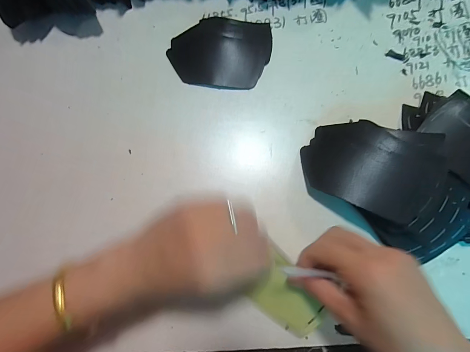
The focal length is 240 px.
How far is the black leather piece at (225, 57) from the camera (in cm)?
33.4
